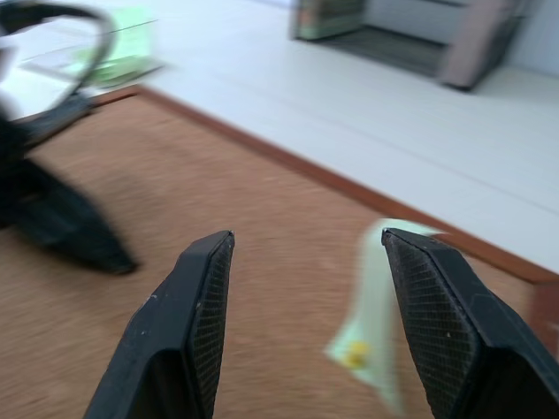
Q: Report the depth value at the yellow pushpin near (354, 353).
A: The camera is 0.15 m from the yellow pushpin near (354, 353).
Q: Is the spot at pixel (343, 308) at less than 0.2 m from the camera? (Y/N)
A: Y.
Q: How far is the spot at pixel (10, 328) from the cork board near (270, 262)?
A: Estimated: 0.12 m.
